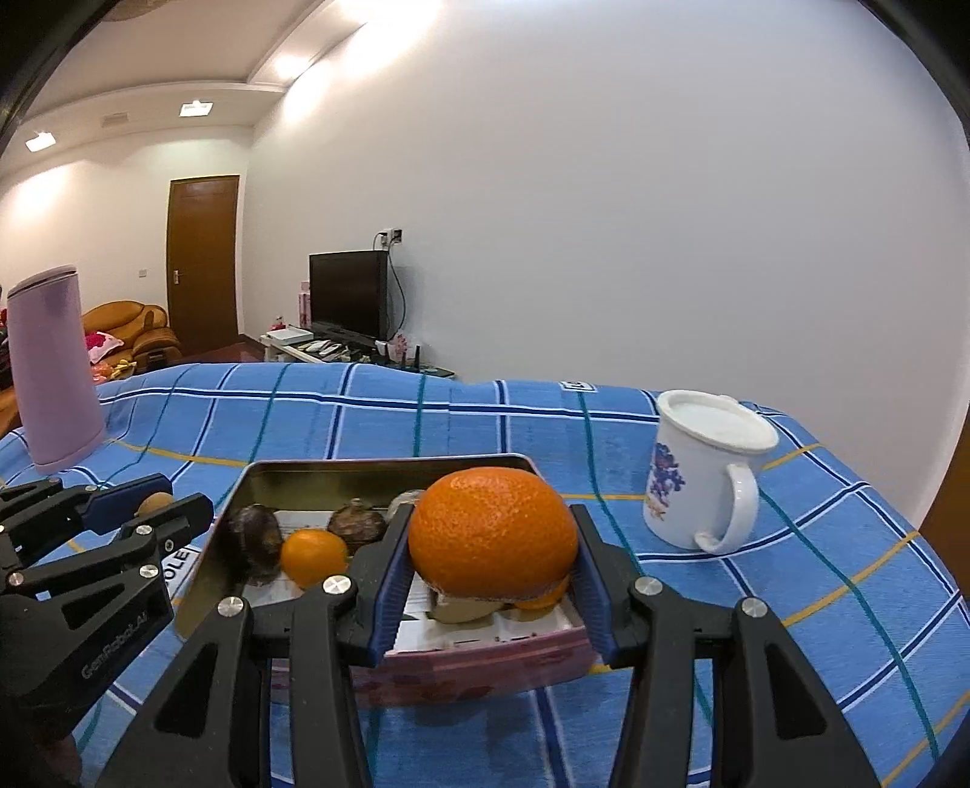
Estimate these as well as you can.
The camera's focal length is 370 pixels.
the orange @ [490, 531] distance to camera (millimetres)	86
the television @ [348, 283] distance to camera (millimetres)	1805
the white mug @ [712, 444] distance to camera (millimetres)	204
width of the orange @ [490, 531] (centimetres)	4.4
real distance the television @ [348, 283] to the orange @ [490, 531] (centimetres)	201.8
